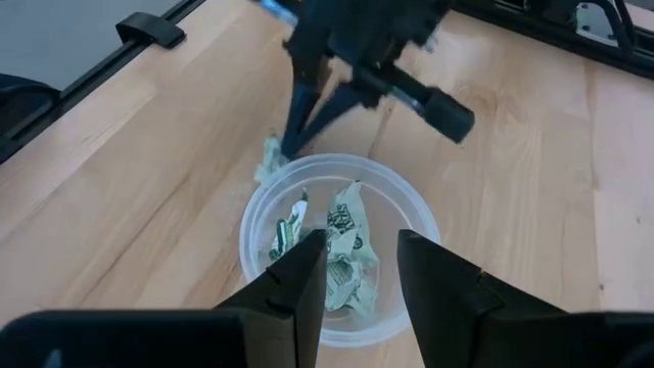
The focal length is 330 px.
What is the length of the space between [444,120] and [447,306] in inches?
5.85

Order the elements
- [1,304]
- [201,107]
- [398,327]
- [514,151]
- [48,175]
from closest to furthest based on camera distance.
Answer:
1. [398,327]
2. [1,304]
3. [48,175]
4. [201,107]
5. [514,151]

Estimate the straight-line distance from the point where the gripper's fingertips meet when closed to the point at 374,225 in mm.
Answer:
128

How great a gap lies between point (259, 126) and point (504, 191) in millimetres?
207

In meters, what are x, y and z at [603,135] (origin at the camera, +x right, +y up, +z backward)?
(0.272, 0.050, -0.324)

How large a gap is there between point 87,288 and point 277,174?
12.9 centimetres

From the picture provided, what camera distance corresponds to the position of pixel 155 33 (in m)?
0.30

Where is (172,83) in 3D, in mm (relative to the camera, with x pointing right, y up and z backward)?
(-135, 88, -283)

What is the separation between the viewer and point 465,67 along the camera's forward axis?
35.0cm

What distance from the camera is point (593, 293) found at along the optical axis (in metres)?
0.23

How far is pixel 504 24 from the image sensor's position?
0.40 metres

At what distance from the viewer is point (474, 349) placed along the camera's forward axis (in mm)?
61

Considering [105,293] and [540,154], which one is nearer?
[105,293]

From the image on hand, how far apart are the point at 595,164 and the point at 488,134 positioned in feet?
0.33

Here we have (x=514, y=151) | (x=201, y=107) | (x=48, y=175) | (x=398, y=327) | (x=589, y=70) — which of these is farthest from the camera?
(x=589, y=70)

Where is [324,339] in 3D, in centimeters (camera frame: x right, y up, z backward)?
(-0.2, -7.3, -15.7)

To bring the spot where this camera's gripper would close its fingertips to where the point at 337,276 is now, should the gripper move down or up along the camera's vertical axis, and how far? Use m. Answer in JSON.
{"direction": "down", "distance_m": 0.034}

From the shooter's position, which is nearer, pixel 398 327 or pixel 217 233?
pixel 398 327

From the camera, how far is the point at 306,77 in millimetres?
208

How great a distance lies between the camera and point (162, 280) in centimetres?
19.8

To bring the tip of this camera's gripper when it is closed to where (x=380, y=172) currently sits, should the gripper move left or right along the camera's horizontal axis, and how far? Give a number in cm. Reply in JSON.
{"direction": "right", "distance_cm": 2.1}

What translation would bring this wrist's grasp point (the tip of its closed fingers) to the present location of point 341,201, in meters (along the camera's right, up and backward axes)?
(-0.003, 0.009, -0.095)

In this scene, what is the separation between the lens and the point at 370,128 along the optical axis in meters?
0.29

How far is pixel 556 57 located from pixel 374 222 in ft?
1.08

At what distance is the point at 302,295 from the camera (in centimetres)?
6.4

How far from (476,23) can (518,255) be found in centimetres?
30.0

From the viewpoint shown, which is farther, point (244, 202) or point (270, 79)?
point (270, 79)
